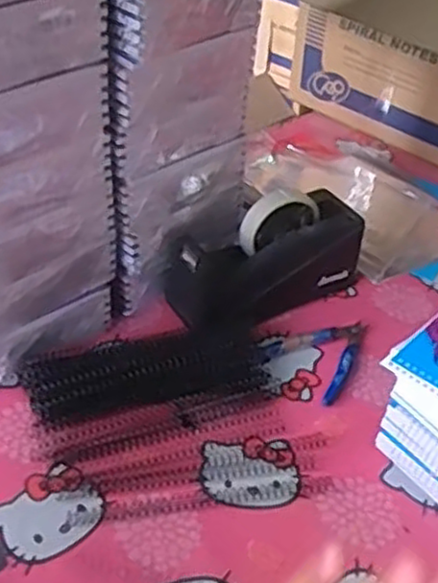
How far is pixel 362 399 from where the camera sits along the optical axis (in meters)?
0.688

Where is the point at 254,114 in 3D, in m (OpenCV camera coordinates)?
(0.132, -0.667, 2.723)

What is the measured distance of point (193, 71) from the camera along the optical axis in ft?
2.092

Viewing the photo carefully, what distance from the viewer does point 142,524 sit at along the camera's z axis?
0.584 meters

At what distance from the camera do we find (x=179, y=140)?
676 millimetres

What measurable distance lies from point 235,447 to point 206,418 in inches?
1.52

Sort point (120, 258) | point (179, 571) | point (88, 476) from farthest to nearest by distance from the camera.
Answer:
point (120, 258)
point (88, 476)
point (179, 571)

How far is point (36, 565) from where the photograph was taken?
557 millimetres

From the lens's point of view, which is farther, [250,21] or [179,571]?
[250,21]

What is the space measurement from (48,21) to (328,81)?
68.9cm

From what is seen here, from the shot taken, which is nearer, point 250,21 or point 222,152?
point 250,21

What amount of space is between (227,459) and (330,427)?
4.02 inches

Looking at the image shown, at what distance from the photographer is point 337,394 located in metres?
0.693

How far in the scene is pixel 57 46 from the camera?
0.548 meters

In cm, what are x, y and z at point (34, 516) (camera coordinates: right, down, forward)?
(-14.4, 17.5, 58.8)

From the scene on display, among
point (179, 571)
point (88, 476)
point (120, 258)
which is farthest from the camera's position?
point (120, 258)

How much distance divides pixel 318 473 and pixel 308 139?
2.090 feet

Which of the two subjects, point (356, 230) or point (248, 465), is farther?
point (356, 230)

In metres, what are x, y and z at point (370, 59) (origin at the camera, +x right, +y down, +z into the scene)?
(0.229, -0.351, 1.082)

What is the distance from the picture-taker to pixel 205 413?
0.663 metres

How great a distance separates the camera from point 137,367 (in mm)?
670

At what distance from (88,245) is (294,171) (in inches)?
27.26

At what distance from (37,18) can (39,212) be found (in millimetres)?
156
